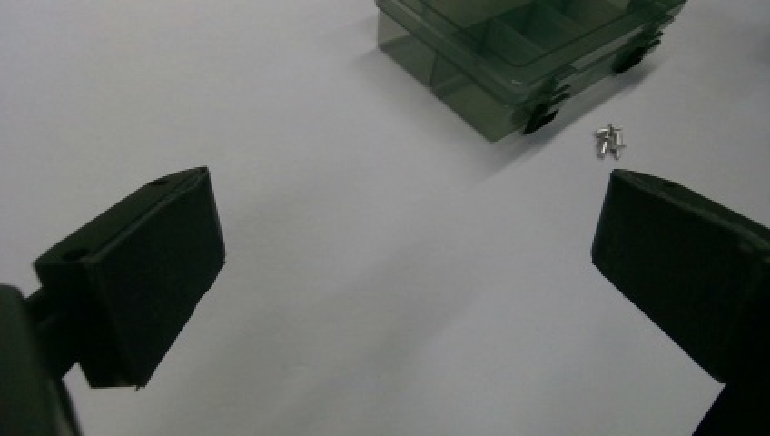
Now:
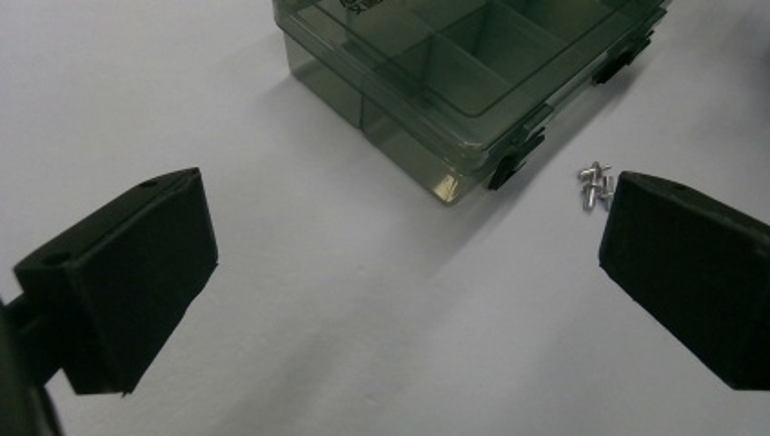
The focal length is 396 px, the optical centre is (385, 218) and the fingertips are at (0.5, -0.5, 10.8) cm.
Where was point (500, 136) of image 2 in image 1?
[537, 80]
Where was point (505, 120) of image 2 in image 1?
[541, 71]
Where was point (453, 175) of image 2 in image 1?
[500, 111]
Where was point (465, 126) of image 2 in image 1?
[513, 72]
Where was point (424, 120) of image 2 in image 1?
[482, 67]
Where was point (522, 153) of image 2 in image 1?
[551, 101]
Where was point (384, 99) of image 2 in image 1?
[453, 54]
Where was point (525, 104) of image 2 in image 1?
[556, 63]
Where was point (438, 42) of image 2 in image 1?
[494, 24]
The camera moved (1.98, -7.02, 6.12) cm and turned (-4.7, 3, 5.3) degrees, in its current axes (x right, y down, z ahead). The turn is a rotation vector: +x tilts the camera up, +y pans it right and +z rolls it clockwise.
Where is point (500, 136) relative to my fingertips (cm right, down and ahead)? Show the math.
Match in image 1: (537, 80)
Lens distortion: small
With the camera's turn undone = (537, 80) rotated by (4.7, -3, -5.3) degrees = (503, 32)
Disparity in y = 32 − 136 = -104 px
Pixels from centre = 32 − 218 = -186 px
Depth = (focal length × move down − pixels from centre × move ahead) ÷ disparity = (396 × (-7.02) − (-186) × 6.12) ÷ (-104) = (-2779.92 − (-1138.32)) ÷ (-104) = -1641.6 ÷ (-104) = 15.8 cm
Right of the camera = (x − centre x) × depth ÷ focal length = (500 − 385) × 15.8 ÷ 396 = 4.6 cm
Down from the camera = (y − centre y) × depth ÷ focal length = (136 − 218) × 15.8 ÷ 396 = -3.3 cm
From the fingertips = (right, down, depth) − fingertips = (4.6, -3.3, 15.8) − (0.5, -0.5, 10.8) = (4.1, -2.8, 5.0) cm
Would closing now pinch that exact spot? no
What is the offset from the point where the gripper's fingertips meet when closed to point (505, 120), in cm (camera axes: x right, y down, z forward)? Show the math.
Match in image 1: (541, 71)
Lens distortion: small
With the camera's turn undone = (541, 71) rotated by (4.7, -3, -5.3) degrees = (507, 23)
Disparity in y = 23 − 120 = -97 px
Pixels from centre = 23 − 218 = -195 px
Depth = (focal length × move down − pixels from centre × move ahead) ÷ disparity = (396 × (-7.02) − (-195) × 6.12) ÷ (-97) = (-2779.92 − (-1193.4)) ÷ (-97) = -1586.52 ÷ (-97) = 16.4 cm
Right of the camera = (x − centre x) × depth ÷ focal length = (505 − 385) × 16.4 ÷ 396 = 5.0 cm
Down from the camera = (y − centre y) × depth ÷ focal length = (120 − 218) × 16.4 ÷ 396 = -4.1 cm
From the fingertips = (right, down, depth) − fingertips = (5.0, -4.1, 16.4) − (0.5, -0.5, 10.8) = (4.5, -3.6, 5.6) cm
Would closing now pinch that exact spot? no
